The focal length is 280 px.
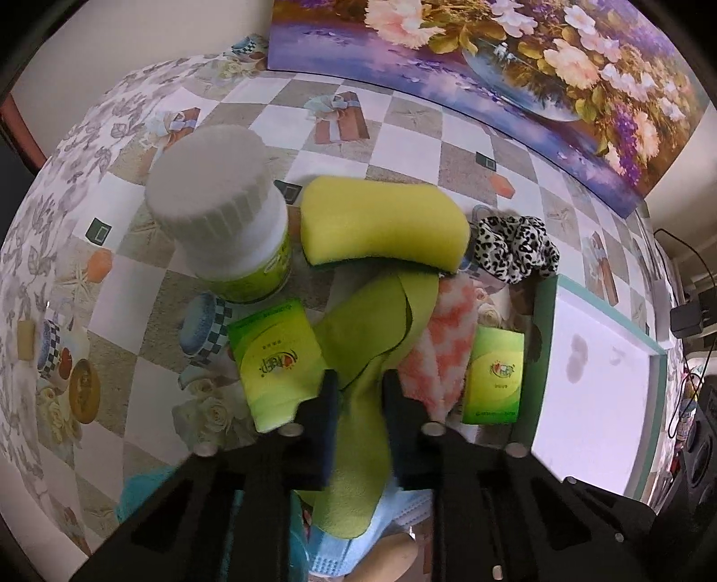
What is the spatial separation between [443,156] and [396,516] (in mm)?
289

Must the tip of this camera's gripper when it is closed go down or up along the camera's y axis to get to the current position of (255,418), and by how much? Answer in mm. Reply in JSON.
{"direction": "down", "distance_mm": 19}

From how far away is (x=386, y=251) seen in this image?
15.0 centimetres

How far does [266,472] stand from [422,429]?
5.0cm

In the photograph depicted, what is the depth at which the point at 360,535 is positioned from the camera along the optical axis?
9.0cm

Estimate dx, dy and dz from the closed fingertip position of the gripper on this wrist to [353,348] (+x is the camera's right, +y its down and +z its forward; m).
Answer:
(-0.002, -0.014, 0.011)

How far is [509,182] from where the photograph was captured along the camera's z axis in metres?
0.231

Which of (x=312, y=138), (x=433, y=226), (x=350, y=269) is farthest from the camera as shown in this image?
(x=312, y=138)

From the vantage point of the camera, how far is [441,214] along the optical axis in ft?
0.488

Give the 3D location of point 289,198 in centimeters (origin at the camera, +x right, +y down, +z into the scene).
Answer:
(-5.2, -8.2, 19.3)

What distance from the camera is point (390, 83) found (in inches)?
9.60

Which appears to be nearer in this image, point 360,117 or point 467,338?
point 467,338

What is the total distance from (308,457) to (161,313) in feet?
0.509

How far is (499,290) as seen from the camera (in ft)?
0.646

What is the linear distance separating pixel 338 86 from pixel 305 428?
33.6cm

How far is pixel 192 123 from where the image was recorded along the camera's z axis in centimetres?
19.9

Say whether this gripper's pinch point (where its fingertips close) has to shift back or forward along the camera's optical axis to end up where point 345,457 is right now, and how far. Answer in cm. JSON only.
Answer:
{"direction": "back", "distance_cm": 2.3}

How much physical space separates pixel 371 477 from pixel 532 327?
0.564ft

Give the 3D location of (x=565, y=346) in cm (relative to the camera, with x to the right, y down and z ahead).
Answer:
(18.4, 3.4, 19.0)

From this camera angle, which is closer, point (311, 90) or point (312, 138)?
point (312, 138)

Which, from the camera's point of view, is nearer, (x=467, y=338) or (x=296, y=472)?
(x=296, y=472)

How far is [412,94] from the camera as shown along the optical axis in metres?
0.252

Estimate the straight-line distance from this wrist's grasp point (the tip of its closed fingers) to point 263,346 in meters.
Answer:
0.051

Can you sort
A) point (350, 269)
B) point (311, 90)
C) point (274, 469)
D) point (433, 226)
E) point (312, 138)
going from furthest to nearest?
point (311, 90)
point (312, 138)
point (350, 269)
point (433, 226)
point (274, 469)

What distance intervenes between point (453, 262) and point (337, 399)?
10.1 cm

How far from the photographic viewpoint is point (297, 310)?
149mm

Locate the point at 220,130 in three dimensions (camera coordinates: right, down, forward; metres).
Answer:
(-0.055, -0.071, 0.083)
